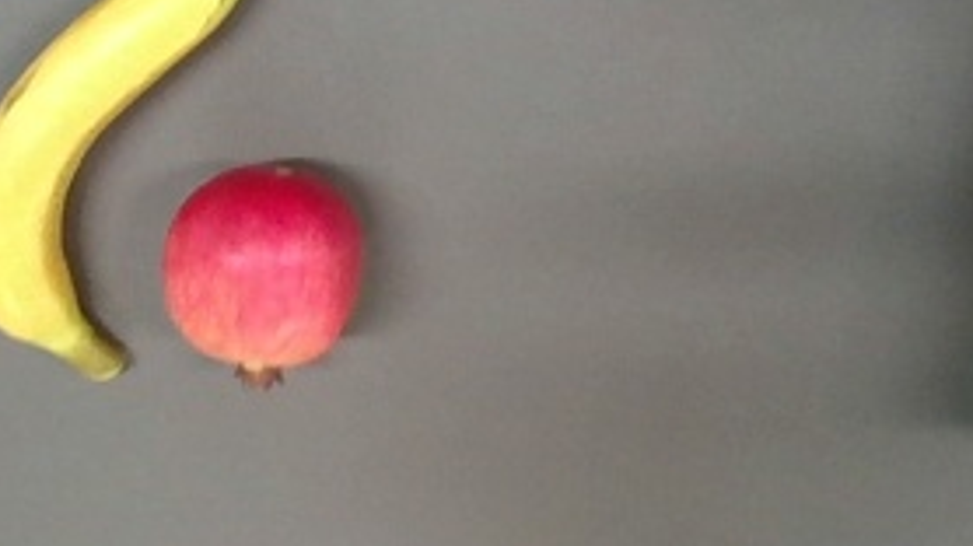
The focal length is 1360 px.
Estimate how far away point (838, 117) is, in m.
0.54
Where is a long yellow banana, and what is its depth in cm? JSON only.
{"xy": [159, 12], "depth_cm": 51.0}
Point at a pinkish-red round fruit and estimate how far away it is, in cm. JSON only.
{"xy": [260, 246], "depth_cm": 50.0}
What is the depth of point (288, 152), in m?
0.56
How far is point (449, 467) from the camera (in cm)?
59.2
